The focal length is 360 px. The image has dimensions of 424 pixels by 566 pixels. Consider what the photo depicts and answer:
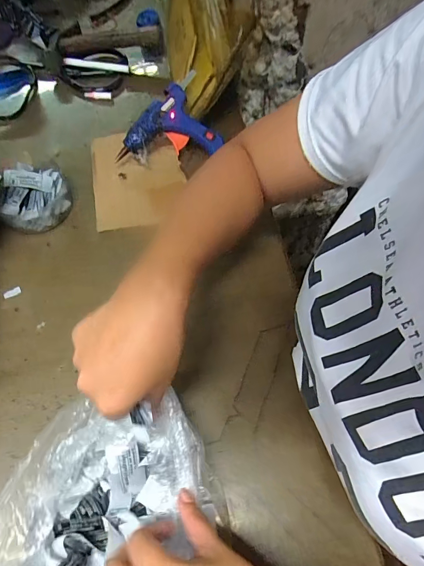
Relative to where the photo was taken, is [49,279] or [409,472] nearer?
[409,472]

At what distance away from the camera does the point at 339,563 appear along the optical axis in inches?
11.48

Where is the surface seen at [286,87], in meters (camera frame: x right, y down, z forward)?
(0.094, -0.248, 0.524)

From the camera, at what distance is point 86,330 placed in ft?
0.799

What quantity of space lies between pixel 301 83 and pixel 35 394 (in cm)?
49.8

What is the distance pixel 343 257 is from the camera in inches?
10.45

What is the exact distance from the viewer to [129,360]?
0.231 metres

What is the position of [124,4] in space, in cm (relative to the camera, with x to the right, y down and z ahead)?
(-16.7, -50.5, 74.9)

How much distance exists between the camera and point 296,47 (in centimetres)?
47.8

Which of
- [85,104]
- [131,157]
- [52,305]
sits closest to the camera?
[52,305]

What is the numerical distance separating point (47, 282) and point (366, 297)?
1.181ft

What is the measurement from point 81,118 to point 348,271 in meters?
0.505

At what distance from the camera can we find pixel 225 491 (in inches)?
12.49

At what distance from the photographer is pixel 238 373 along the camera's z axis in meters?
0.384

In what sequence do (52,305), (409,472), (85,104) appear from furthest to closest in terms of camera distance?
(85,104) > (52,305) > (409,472)

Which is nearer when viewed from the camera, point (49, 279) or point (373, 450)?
point (373, 450)

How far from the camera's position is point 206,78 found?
525 mm

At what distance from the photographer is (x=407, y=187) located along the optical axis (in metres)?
0.237

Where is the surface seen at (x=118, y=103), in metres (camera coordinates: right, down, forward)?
(-0.147, -0.271, 0.603)

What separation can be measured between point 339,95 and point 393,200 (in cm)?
8.8

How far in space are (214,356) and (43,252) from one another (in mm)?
256

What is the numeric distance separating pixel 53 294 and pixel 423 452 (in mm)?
398

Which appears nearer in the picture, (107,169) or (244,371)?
(244,371)
